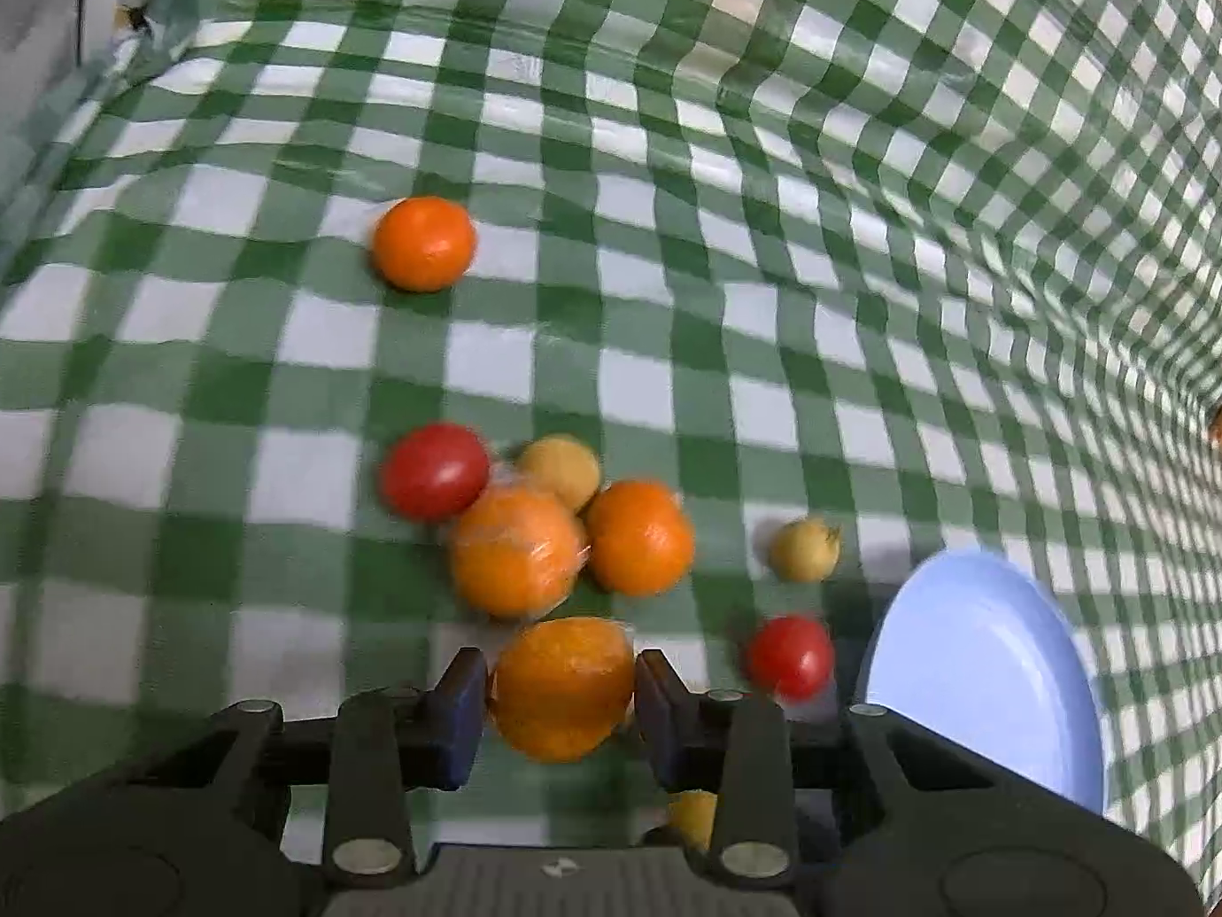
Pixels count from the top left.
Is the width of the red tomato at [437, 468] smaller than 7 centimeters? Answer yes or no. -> Yes.
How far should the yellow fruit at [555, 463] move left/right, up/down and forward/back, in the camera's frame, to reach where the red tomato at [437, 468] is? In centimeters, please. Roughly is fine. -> Left: 3 centimeters, down: 0 centimeters, back: 2 centimeters.
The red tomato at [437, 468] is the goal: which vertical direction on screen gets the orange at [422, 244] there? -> Down.
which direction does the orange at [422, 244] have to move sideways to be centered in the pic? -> Right.
